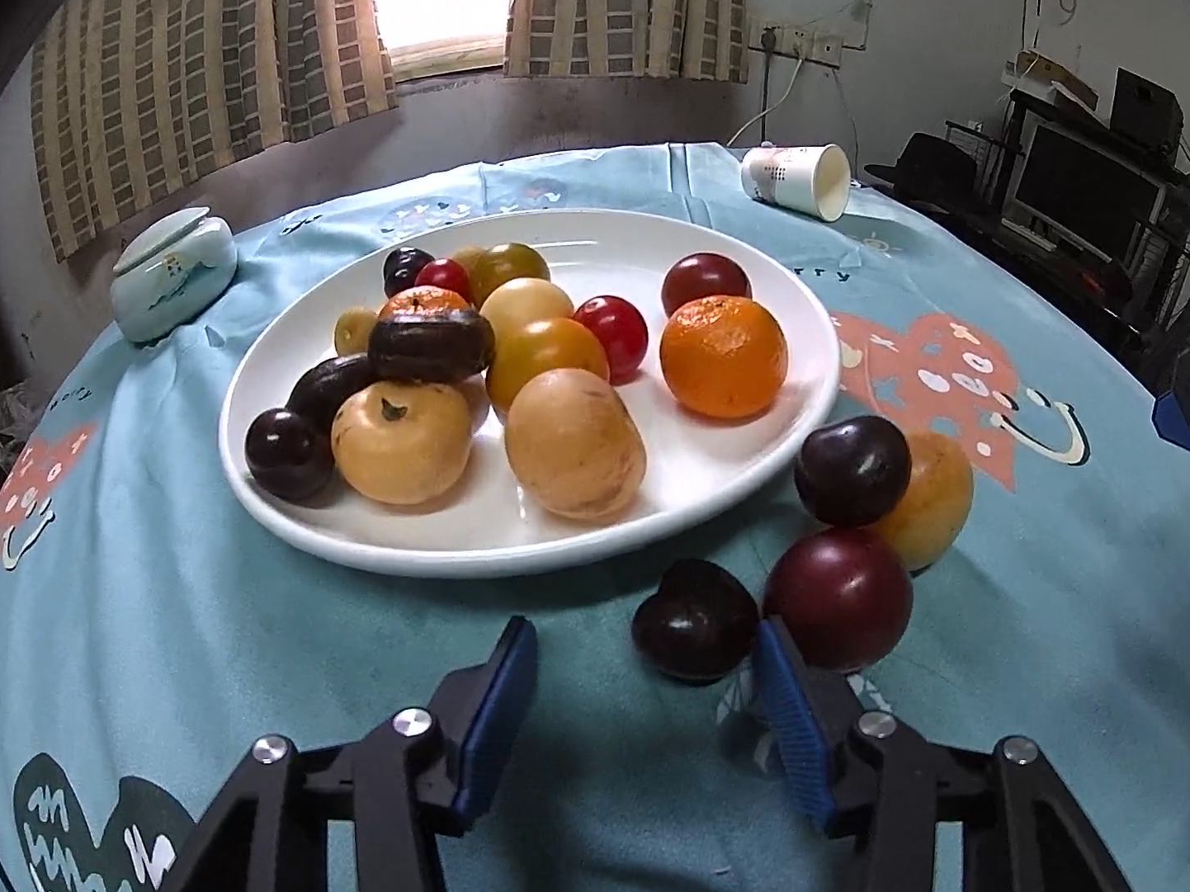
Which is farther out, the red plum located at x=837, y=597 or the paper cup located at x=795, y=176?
The paper cup, by depth.
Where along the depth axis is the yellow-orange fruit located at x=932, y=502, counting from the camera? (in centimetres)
That's 12.2cm.
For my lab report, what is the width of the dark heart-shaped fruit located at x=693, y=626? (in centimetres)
It's about 2.7cm across.
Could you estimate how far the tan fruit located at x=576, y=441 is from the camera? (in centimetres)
12.4cm.
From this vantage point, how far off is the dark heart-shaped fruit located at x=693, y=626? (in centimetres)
About 11.4cm.
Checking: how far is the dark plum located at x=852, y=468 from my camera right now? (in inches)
Looks like 4.4in.
